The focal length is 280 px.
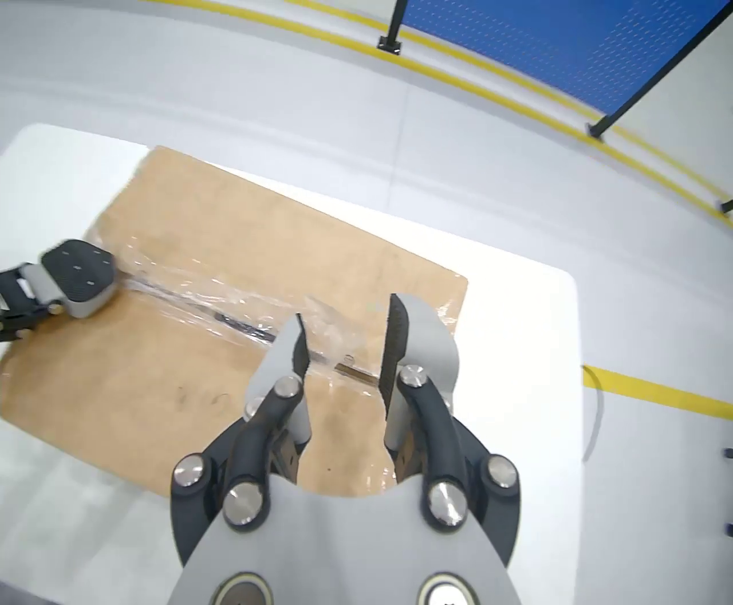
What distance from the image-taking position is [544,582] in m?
0.349

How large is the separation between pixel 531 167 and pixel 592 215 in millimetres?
421

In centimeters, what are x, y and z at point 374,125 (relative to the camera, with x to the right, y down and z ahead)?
(8.8, -89.7, 132.4)

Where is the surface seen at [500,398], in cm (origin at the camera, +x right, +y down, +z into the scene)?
(21.0, 13.1, 40.7)

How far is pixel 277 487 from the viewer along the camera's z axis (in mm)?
65

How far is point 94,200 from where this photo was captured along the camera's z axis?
0.381m

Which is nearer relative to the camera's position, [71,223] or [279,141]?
[71,223]

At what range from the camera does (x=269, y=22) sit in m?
1.413

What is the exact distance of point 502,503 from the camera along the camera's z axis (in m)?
0.067

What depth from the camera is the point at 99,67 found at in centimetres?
114.0

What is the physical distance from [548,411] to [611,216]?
168.3 cm

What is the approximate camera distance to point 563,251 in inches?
50.99

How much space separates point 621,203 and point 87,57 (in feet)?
9.492

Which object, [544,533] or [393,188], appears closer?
[544,533]

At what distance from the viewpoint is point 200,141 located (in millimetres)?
1114

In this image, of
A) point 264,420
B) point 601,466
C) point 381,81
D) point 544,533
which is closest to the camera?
point 264,420

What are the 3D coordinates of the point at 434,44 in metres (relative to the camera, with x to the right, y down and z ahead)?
(0.484, -1.646, 1.596)

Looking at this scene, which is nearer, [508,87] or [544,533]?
[544,533]

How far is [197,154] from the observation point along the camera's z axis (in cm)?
109.5

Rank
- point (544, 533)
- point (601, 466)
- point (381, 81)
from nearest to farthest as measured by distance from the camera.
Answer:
point (544, 533) → point (601, 466) → point (381, 81)

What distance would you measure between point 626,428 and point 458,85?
192.7 cm

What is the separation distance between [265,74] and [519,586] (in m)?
1.906

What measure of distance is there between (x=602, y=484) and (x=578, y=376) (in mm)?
937
